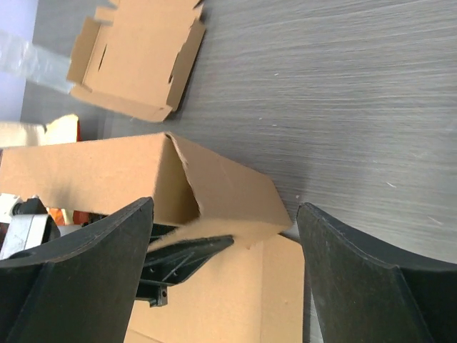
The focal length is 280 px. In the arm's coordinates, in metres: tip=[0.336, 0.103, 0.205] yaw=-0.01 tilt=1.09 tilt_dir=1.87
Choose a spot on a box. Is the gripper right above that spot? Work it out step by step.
Box: pixel (133, 55)
Going straight down, the gripper lands at: (312, 207)
Gap right in the picture ≈ -0.294 m
Gap up in the picture ≈ 0.259 m
Picture right, in the arm's axes = (cos(yaw), sin(yaw)) = (cos(-0.01), sin(-0.01)) = (1.000, -0.010)
Picture up, in the arm's axes = (-sin(yaw), cos(yaw)) = (0.010, 1.000)
Move = gap right × picture right + gap up × picture up = -0.294 × (1.000, -0.010) + 0.259 × (0.010, 1.000) = (-0.291, 0.262) m
Goal = tip + move = (0.336, 0.103) + (-0.291, 0.262) = (0.045, 0.365) m
Length of the move = √((-0.291)² + 0.262²) = 0.392 m
Lined up (within 0.02 m)? 0.392 ≥ 0.02, so no
